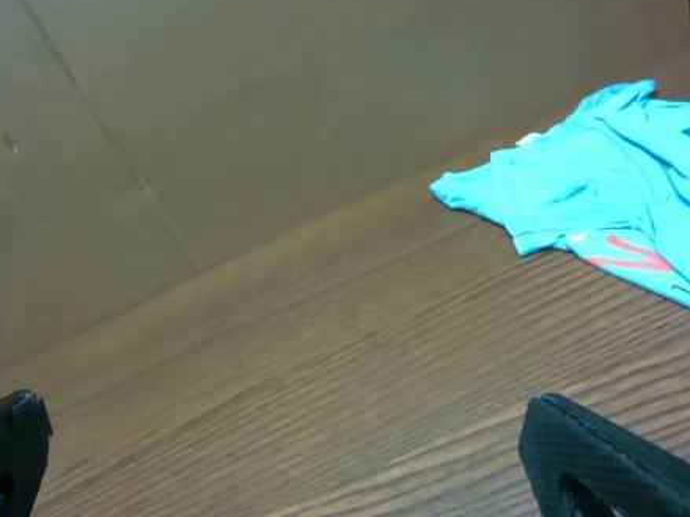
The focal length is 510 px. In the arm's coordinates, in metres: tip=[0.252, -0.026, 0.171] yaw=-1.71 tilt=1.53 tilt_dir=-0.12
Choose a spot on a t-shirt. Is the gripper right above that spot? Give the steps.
T-shirt: at (667, 201)
Going straight down, the gripper lands: below the image
Gap right in the image ≈ 0.223 m
Gap up in the image ≈ 0.280 m
Image right, in the arm's axes = (cos(yaw), sin(yaw)) = (cos(-1.71), sin(-1.71)) = (-0.139, -0.990)
Image up, in the arm's axes = (-sin(yaw), cos(yaw)) = (0.990, -0.139)
Move = gap right * image right + gap up * image up = 0.223 * (-0.139, -0.990) + 0.280 * (0.990, -0.139) = (0.246, -0.260) m
Goal = tip + move = (0.252, -0.026) + (0.246, -0.260) = (0.498, -0.286) m
Length of the move = sqrt(0.246^2 + (-0.260)^2) = 0.358 m
Lined up (within 0.02 m)? 0.358 >= 0.02, so no
